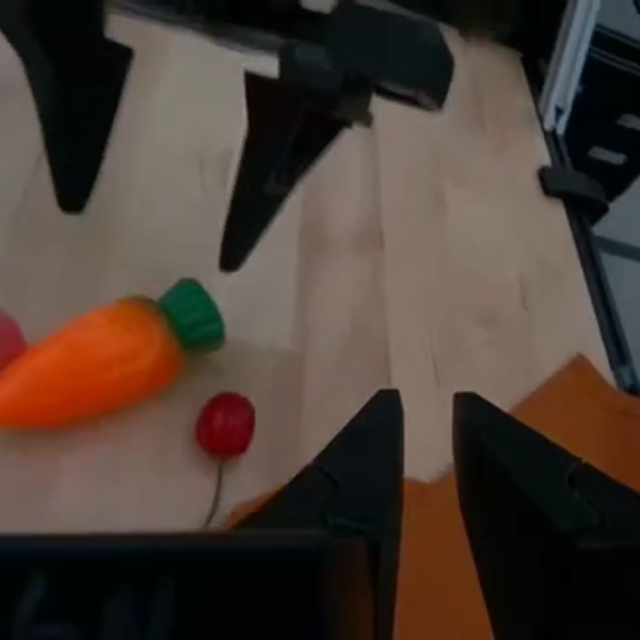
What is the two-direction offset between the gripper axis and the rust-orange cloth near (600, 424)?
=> Right: 4.5 inches; down: 4.2 inches
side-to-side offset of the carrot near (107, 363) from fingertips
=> Left: 4.3 inches
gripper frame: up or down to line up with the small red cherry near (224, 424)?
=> Down
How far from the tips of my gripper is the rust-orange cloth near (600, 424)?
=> 9.6 inches
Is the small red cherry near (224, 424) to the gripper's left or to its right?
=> Left
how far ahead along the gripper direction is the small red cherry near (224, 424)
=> 4.3 inches
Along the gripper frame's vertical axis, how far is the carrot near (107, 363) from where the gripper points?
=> Down: 1.2 inches
